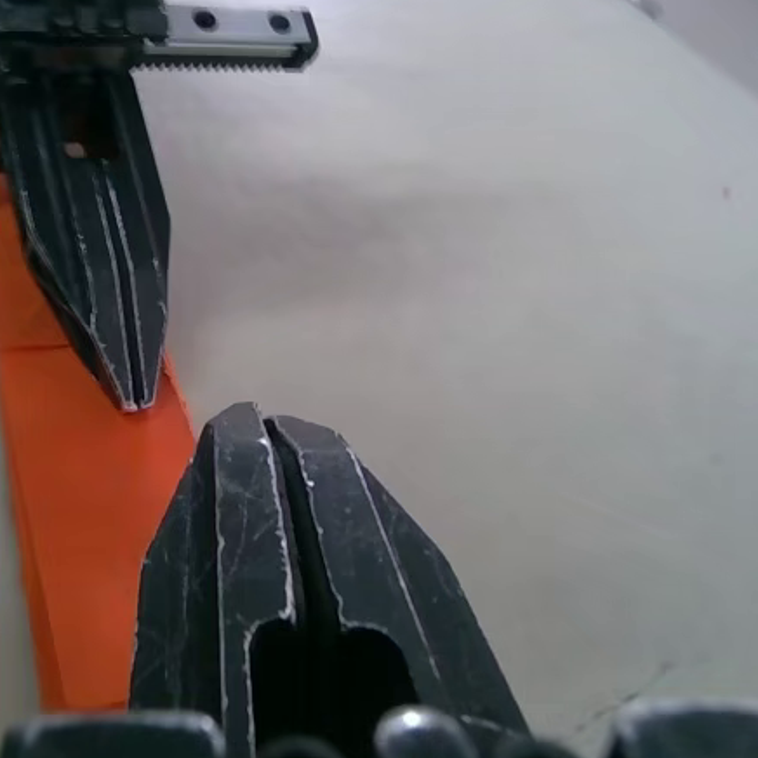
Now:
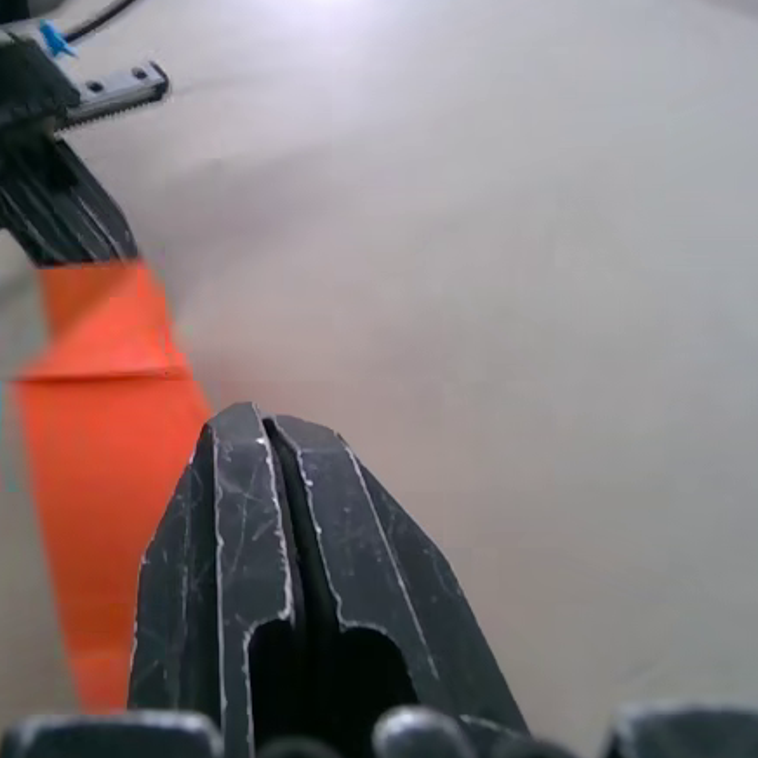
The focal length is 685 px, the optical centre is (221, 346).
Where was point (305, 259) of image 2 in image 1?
[272, 163]
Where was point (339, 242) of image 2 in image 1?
[310, 155]
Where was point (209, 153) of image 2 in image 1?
hidden
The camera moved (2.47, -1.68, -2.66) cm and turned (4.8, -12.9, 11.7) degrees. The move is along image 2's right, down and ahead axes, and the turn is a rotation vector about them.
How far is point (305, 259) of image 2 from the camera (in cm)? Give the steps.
Same point in image 1: (272, 163)
Lens distortion: small
With the camera's turn undone = (272, 163) rotated by (-4.8, 12.9, -11.7) degrees = (395, 195)
Parallax in x = 395 - 305 = 90 px
Pixels from centre = 395 - 221 = 174 px
Depth = (focal length * move right - pixels from centre * move ahead) / parallax = (685 * 2.47 - 174 * (-2.66)) / 90 = (1691.95 - (-462.84)) / 90 = 2154.79 / 90 = 23.9 cm
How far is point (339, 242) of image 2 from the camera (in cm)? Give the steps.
Same point in image 1: (310, 155)
Lens distortion: small
With the camera's turn undone = (310, 155) rotated by (-4.8, 12.9, -11.7) degrees = (433, 177)
Parallax in x = 433 - 339 = 94 px
Pixels from centre = 433 - 221 = 212 px
Depth = (focal length * move right - pixels from centre * move ahead) / parallax = (685 * 2.47 - 212 * (-2.66)) / 94 = (1691.95 - (-563.92)) / 94 = 2255.87 / 94 = 24.0 cm
